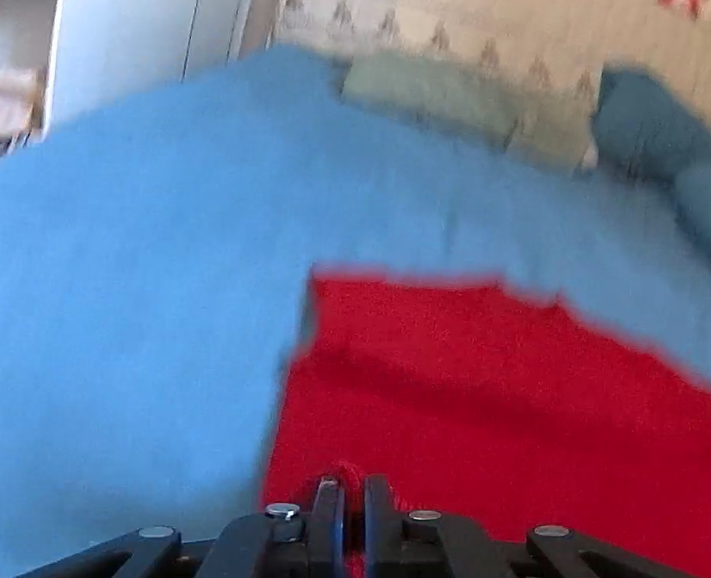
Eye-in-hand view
> what is distance of the red garment at <488, 395> to the camera
18.0 in.
> What is the depth value of the blue bedsheet at <14, 302>?
15.6 in.
> depth from camera for the spot at <148, 137>
29.9 in.
> What depth does the camera see the spot at <6, 412> at?
12.1 in.
